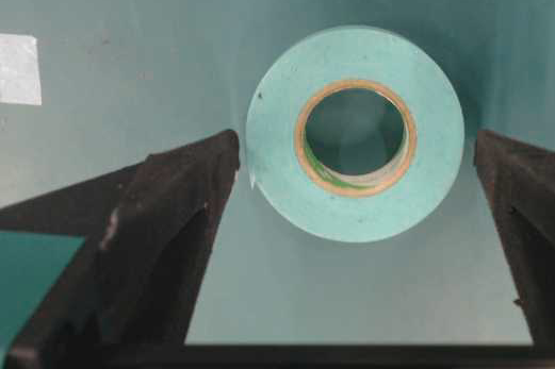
In the real world, how wide is the tape at pixel (339,206) in cm? Return JSON.
Answer:
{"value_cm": 5.3}
Give me the range from the camera to the tape at pixel (339,206). (Unit: cm) Return JSON.
Answer:
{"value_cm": 17.2}
